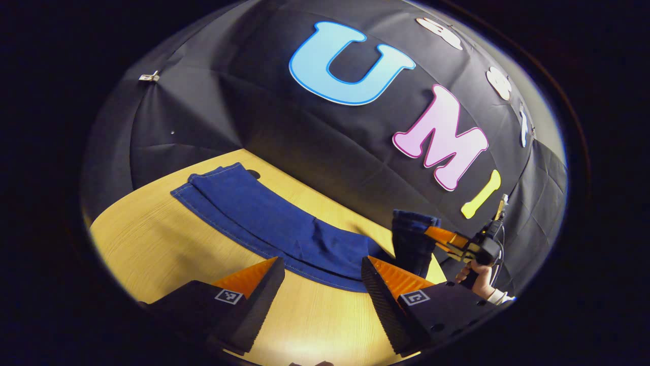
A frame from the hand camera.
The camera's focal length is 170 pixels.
Please estimate how far the black cloth wall @ x=304, y=132 lies from the spot at x=309, y=163. Give it in cm. Round it. -> 13 centimeters
How far is the jeans @ x=274, y=223 located from the spot at x=294, y=299 in cm? Round it. -> 21 centimeters
Estimate how far from the lens the black cloth wall @ x=304, y=132 is. Give it in cm. Round it. -> 47 centimeters
Between the spot at x=285, y=115 and the jeans @ x=274, y=223, which is further from where the shot was taken? -> the spot at x=285, y=115
Which is farther from the spot the photo was taken from, the spot at x=304, y=262 or the spot at x=315, y=210? -> the spot at x=315, y=210
what is distance of the spot at x=249, y=74 to the camera
Give it in cm. Round it. -> 36 centimeters
Give an estimate of the distance between the spot at x=304, y=262 and the spot at x=408, y=152. Give it in cm. Round it. -> 45 centimeters
Along the viewing direction, how far away is the spot at x=309, y=163 in cm? Round it. -> 55 centimeters
